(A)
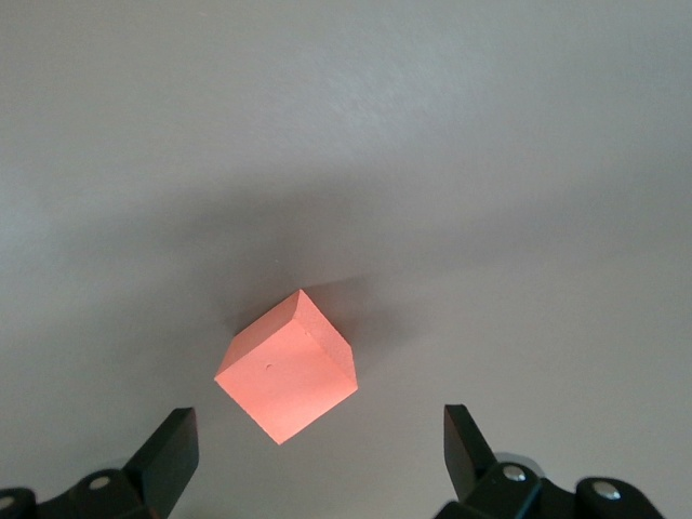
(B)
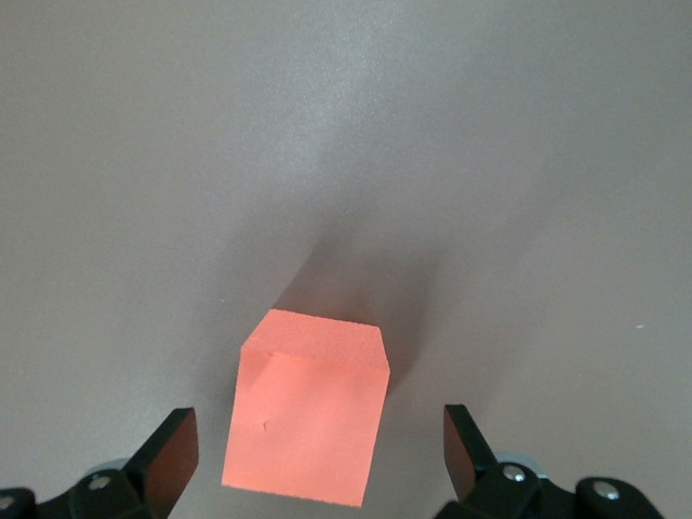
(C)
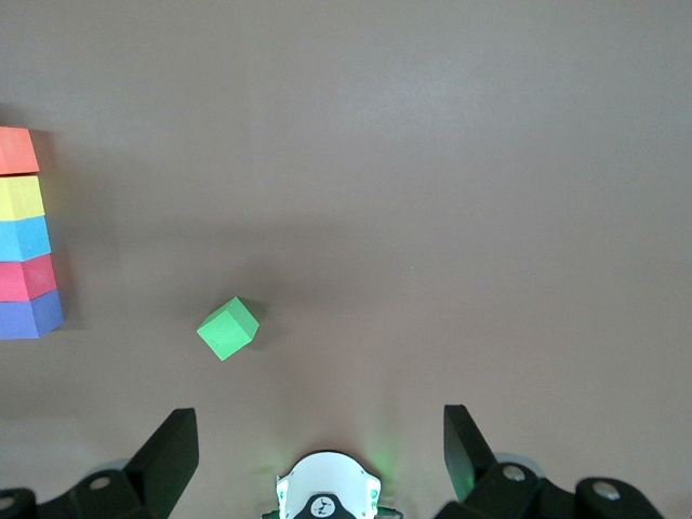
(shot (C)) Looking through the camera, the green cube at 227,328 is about 623 millimetres away.
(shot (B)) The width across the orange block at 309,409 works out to 60 millimetres.
